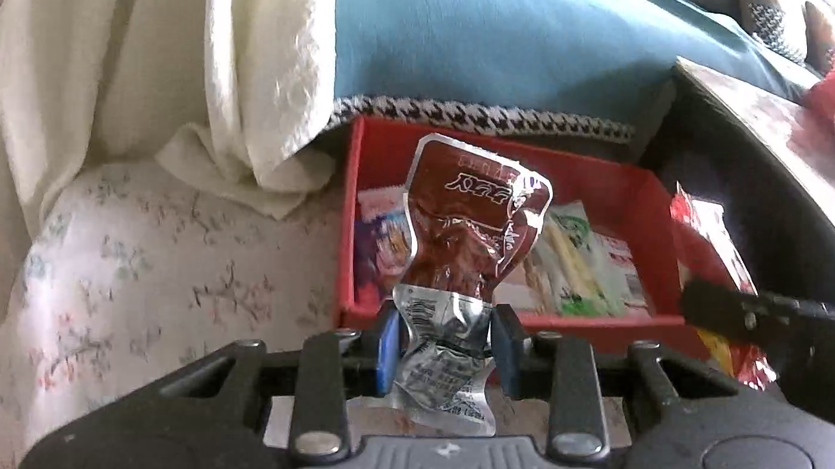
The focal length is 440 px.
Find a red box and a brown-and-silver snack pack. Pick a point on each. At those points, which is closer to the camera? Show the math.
Red box: pixel (623, 197), depth ≈ 40.9 cm
Brown-and-silver snack pack: pixel (474, 206), depth ≈ 15.6 cm
Depths: 15.6 < 40.9
Closer to the camera: brown-and-silver snack pack
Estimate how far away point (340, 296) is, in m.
0.197
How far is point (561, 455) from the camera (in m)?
0.058
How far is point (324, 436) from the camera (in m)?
0.062
